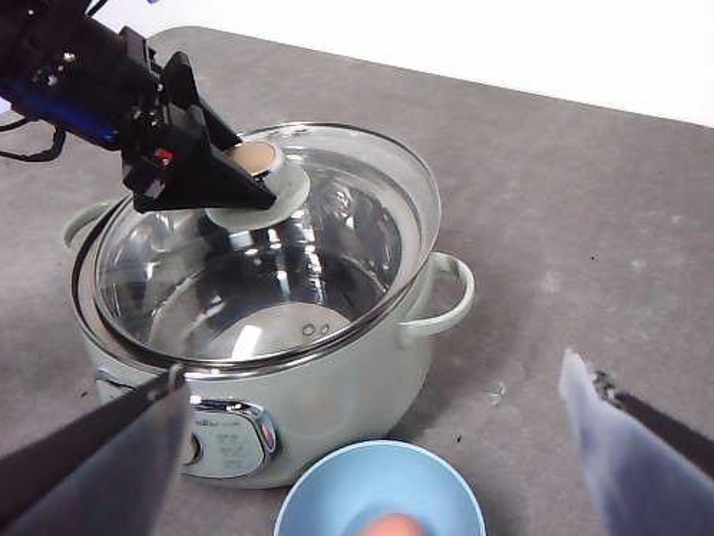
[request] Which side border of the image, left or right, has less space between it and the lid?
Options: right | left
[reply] left
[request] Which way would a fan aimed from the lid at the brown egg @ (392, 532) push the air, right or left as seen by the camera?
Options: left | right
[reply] right
